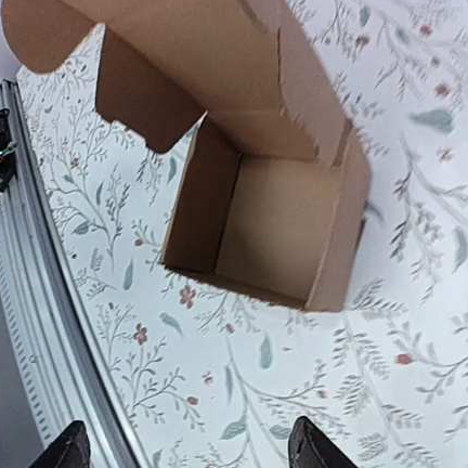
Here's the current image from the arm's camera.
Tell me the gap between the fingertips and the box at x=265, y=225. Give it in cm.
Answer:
19.8 centimeters.
